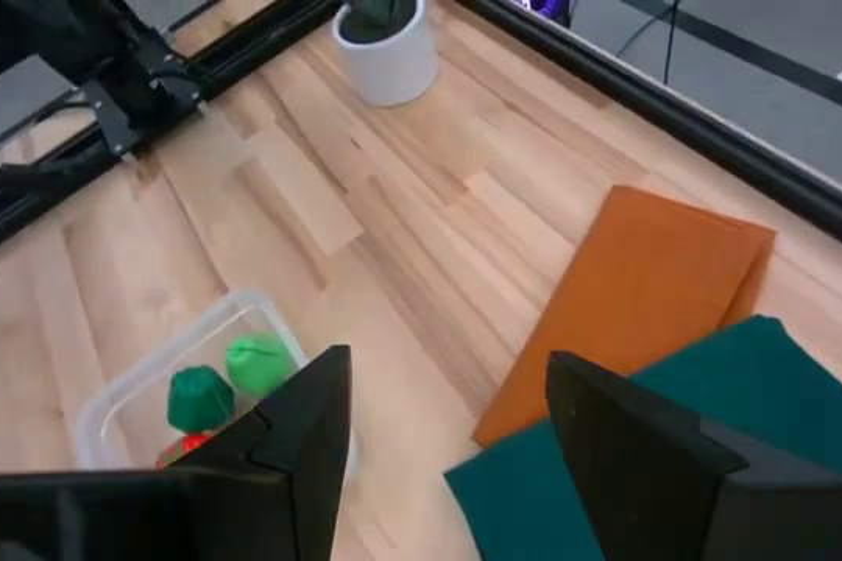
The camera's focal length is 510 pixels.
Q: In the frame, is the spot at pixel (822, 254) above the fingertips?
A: Yes.
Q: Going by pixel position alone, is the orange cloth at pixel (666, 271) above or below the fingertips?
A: Above.
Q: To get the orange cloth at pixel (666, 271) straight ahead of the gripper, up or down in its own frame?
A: Down.
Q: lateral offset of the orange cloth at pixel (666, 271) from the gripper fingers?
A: Right 18.3 centimeters.
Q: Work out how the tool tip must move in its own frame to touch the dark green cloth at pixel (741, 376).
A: Right 20.2 centimeters, down 10.6 centimeters and forward 17.6 centimeters.
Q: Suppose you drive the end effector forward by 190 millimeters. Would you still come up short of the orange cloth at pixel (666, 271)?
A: Yes.
